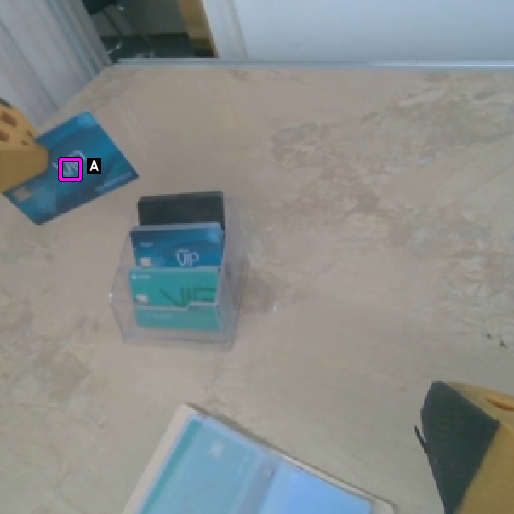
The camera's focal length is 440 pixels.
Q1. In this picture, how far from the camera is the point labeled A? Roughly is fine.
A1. 27 centimeters.

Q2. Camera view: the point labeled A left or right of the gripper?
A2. Left.

